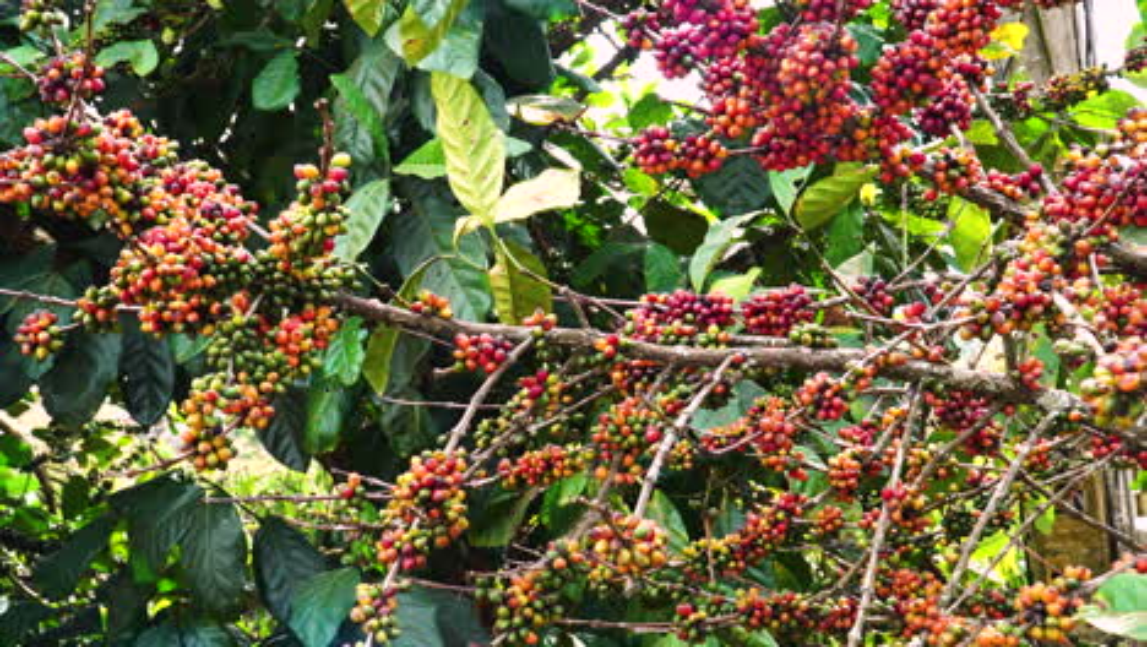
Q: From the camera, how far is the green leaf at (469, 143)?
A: I'd say 1.49 m.
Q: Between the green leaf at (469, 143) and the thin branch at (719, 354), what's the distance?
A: Around 0.29 m, point to point.
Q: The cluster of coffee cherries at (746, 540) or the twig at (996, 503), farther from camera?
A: The cluster of coffee cherries.
